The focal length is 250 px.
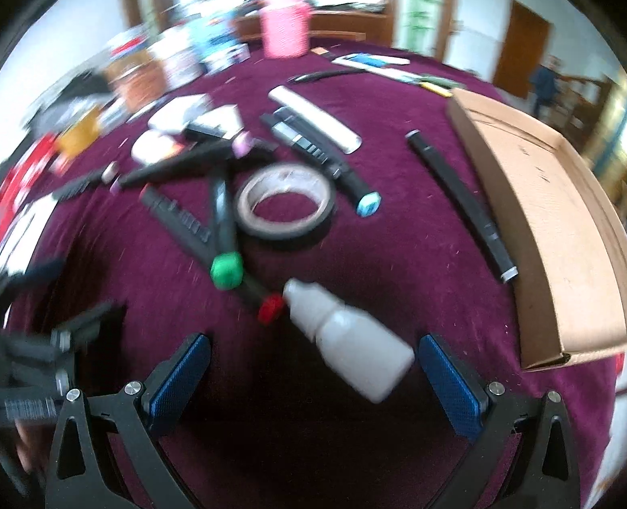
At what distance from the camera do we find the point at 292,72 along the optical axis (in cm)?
29.8

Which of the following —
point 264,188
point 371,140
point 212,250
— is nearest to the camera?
point 212,250

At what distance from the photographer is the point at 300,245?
0.136m

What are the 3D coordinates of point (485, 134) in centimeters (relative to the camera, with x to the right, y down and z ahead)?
(19.8, -14.1, 20.9)

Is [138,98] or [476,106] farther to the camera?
[138,98]

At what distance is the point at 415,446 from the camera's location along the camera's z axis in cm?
8.7

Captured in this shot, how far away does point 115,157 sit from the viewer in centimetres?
20.4

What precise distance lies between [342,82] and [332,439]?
0.374 metres

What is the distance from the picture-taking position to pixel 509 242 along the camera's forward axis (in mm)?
129

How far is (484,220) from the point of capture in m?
0.141

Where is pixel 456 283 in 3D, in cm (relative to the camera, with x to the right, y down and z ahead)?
(8.8, 1.7, 13.2)

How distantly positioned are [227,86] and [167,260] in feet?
0.928

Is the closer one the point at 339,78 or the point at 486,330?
the point at 486,330

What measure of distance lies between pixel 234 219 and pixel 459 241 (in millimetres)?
143

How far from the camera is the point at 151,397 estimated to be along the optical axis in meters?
0.059

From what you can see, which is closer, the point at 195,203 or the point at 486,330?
the point at 486,330

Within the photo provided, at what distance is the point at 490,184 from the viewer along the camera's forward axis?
0.512 feet

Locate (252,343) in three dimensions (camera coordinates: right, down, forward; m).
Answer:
(-0.030, 0.044, 0.115)

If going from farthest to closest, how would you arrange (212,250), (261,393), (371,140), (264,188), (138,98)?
(138,98)
(371,140)
(264,188)
(212,250)
(261,393)

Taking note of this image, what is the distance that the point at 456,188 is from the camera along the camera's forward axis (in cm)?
15.7

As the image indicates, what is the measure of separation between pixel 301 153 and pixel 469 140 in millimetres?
168

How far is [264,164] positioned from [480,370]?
19.8 centimetres

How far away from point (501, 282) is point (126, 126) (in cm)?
46.0
